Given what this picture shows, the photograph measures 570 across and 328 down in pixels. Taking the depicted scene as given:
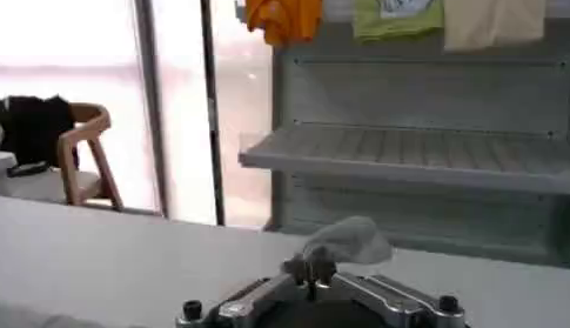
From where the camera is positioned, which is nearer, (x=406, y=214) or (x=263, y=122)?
(x=406, y=214)

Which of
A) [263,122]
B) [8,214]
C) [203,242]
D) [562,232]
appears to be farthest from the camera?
[263,122]

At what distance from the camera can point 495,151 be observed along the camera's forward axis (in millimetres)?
999

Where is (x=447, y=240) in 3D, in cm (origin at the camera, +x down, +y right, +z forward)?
(25.8, 54.8, 126.5)

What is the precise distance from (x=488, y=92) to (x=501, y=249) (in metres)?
0.508

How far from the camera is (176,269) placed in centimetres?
37.9

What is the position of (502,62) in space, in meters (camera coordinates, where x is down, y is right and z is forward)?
(-0.296, 0.638, 1.113)

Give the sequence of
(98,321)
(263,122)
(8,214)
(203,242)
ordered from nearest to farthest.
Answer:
(98,321) → (203,242) → (8,214) → (263,122)

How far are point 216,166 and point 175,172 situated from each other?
98.7cm

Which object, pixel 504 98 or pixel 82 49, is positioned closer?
pixel 504 98

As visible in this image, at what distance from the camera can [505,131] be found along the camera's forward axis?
1.154 meters

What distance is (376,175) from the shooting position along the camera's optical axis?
3.029 feet

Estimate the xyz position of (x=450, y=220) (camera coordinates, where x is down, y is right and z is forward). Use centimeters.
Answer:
(18.8, 55.1, 124.7)

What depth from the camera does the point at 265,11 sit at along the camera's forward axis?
0.890 meters

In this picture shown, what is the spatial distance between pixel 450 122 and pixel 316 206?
0.529 metres

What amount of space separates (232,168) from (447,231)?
933mm

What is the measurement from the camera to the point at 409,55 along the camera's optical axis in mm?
1180

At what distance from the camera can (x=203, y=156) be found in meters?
1.773

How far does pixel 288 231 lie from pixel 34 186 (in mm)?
1026

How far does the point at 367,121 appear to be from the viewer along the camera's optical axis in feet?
4.168

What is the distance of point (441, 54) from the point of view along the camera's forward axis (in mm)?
1153

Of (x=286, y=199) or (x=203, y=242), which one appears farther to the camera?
(x=286, y=199)

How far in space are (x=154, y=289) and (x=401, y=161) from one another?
0.723 metres
